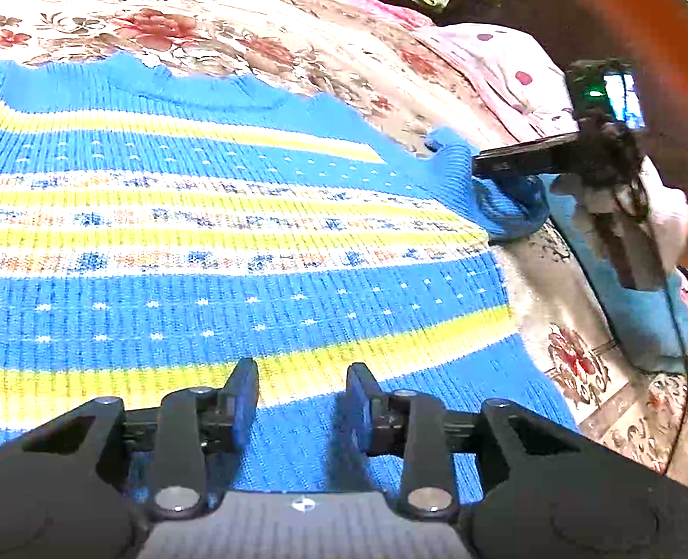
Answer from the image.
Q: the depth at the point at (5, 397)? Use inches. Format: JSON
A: {"answer_in": 4.0}
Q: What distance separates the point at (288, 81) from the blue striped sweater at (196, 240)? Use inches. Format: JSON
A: {"answer_in": 10.9}
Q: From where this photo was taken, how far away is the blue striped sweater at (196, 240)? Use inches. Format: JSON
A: {"answer_in": 7.1}
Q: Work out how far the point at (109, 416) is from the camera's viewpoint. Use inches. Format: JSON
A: {"answer_in": 3.2}
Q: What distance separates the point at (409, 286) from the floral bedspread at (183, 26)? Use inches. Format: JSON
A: {"answer_in": 14.4}
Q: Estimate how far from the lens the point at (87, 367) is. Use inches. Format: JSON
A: {"answer_in": 4.9}
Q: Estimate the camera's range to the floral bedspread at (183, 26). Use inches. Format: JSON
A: {"answer_in": 14.8}
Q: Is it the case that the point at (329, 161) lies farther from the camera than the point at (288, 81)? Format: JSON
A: {"answer": false}
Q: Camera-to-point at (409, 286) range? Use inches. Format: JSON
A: {"answer_in": 9.3}
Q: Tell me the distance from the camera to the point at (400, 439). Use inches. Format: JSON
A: {"answer_in": 4.0}
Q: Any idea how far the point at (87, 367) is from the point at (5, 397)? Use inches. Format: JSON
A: {"answer_in": 1.3}
